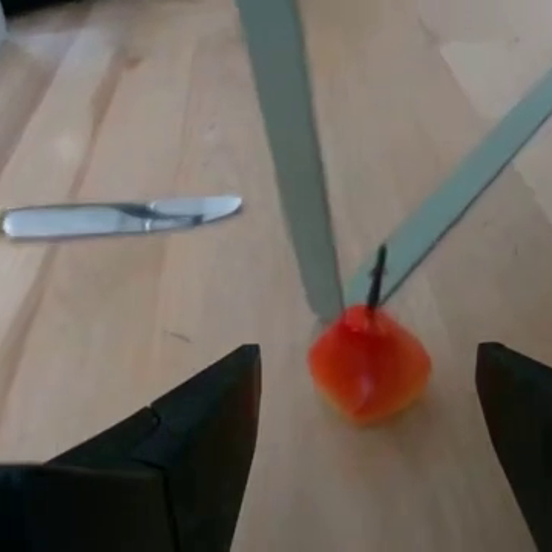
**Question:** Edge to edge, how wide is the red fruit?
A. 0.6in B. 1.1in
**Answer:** B

